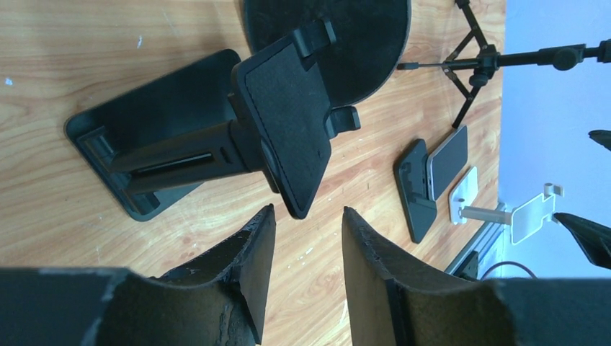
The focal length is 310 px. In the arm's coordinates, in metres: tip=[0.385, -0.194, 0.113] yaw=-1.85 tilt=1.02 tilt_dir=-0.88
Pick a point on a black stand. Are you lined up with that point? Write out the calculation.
Black stand: at (563, 57)
Where the gripper would land if it went straight down: (211, 186)
Gap right in the image ≈ 0.318 m
Gap up in the image ≈ 0.122 m
Image right, in the arm's axes = (cos(yaw), sin(yaw)) = (cos(-1.85), sin(-1.85)) = (-0.276, -0.961)
Image up, in the arm's axes = (-sin(yaw), cos(yaw)) = (0.961, -0.276)
Move = gap right × image right + gap up × image up = 0.318 × (-0.276, -0.961) + 0.122 × (0.961, -0.276) = (0.029, -0.339) m
New position = tip + move = (0.385, -0.194) + (0.029, -0.339) = (0.414, -0.533) m
Length of the move = √(0.029² + (-0.339)²) = 0.340 m
Lined up (within 0.02 m)? 0.340 ≥ 0.02, so no
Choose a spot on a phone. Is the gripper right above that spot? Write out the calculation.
Phone: at (446, 161)
Where the gripper would land if it went straight down: (211, 186)
Gap right in the image ≈ 0.364 m
Gap up in the image ≈ 0.003 m
Image right, in the arm's axes = (cos(yaw), sin(yaw)) = (cos(-1.85), sin(-1.85)) = (-0.276, -0.961)
Image up, in the arm's axes = (-sin(yaw), cos(yaw)) = (0.961, -0.276)
Move = gap right × image right + gap up × image up = 0.364 × (-0.276, -0.961) + 0.003 × (0.961, -0.276) = (-0.098, -0.351) m
New position = tip + move = (0.385, -0.194) + (-0.098, -0.351) = (0.287, -0.545) m
Length of the move = √((-0.098)² + (-0.351)²) = 0.364 m
Lined up (within 0.02 m)? 0.364 ≥ 0.02, so no
